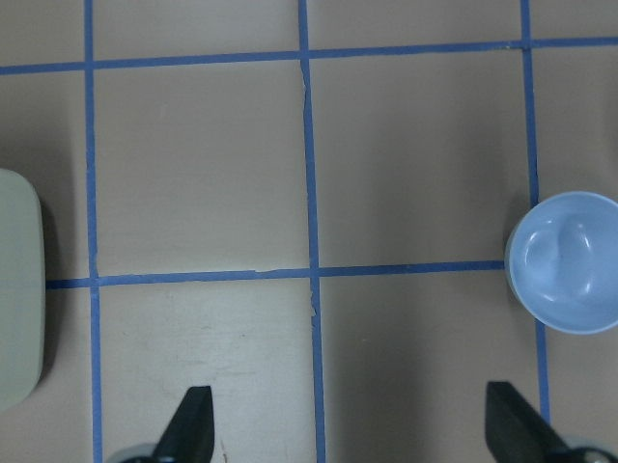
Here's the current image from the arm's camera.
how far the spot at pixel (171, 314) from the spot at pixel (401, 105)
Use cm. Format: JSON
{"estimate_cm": 34.1}
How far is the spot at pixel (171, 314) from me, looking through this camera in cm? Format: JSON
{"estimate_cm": 48.9}
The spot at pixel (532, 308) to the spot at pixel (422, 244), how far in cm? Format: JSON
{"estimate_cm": 12.4}
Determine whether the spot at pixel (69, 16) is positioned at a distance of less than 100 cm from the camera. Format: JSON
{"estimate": true}
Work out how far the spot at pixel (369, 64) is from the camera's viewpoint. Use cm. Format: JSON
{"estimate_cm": 49.5}
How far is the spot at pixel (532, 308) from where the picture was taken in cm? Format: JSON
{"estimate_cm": 44.4}
